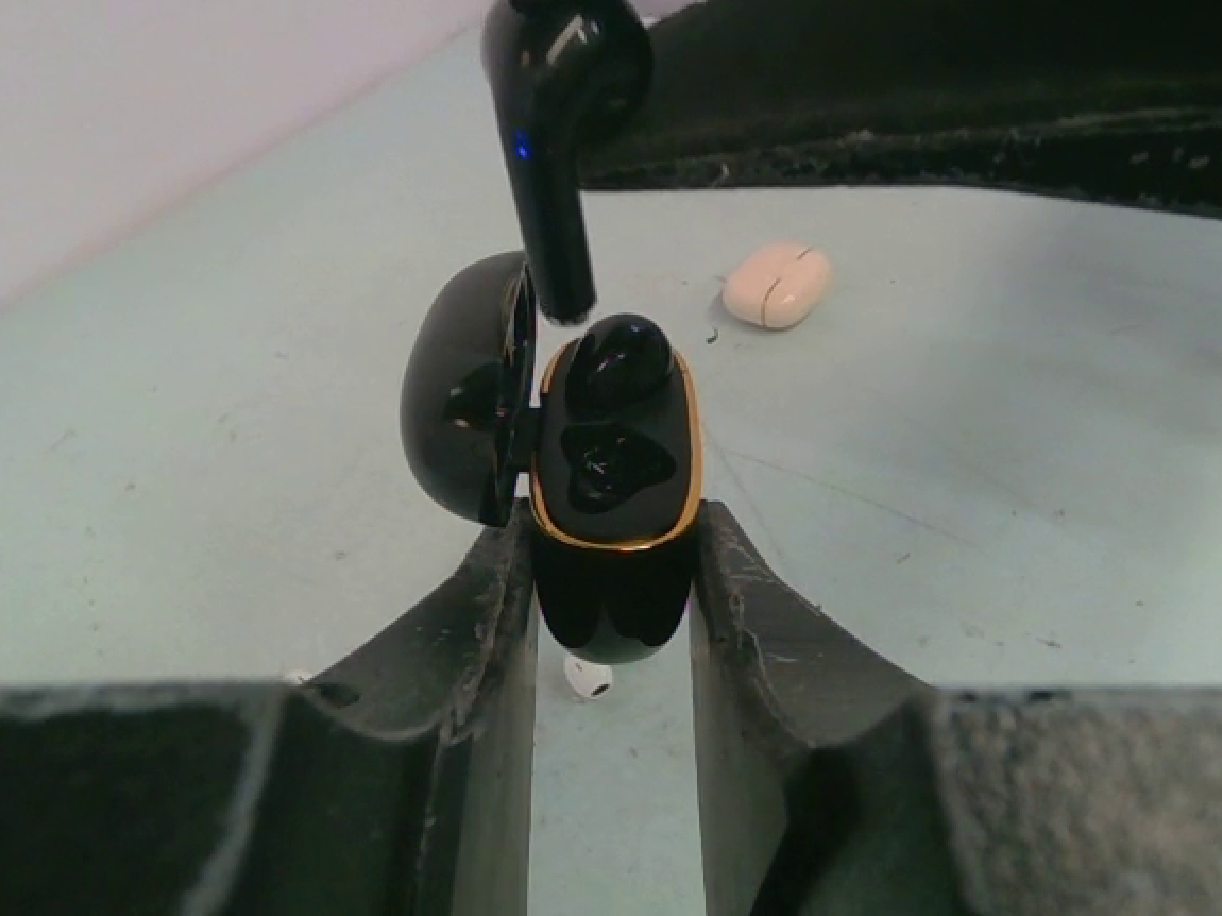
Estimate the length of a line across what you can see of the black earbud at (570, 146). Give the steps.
Physical span ≈ 3.0 cm
Endpoints: (565, 2), (578, 321)
Apparent span = √((578 − 565)² + (321 − 2)²) = 319 px
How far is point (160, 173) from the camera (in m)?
0.662
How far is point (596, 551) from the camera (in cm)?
11.4
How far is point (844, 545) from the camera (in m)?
0.353
